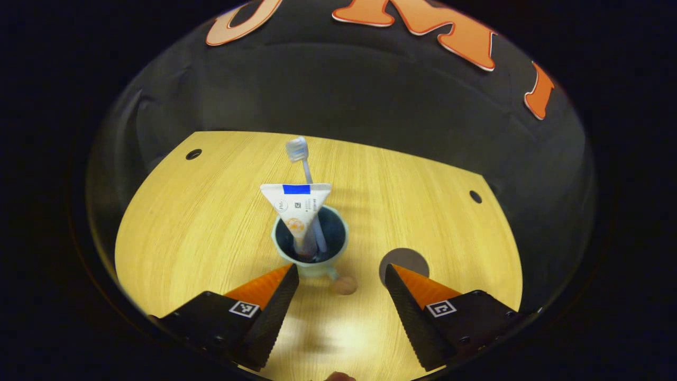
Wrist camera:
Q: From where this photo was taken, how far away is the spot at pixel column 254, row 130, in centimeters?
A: about 46.7 centimeters
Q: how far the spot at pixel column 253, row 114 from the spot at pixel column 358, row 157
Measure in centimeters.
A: about 35.2 centimeters
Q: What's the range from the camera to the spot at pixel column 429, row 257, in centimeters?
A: about 25.4 centimeters
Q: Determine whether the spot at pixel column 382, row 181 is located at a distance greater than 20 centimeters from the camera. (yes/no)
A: yes
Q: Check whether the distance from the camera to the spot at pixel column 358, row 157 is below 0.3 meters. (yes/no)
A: no
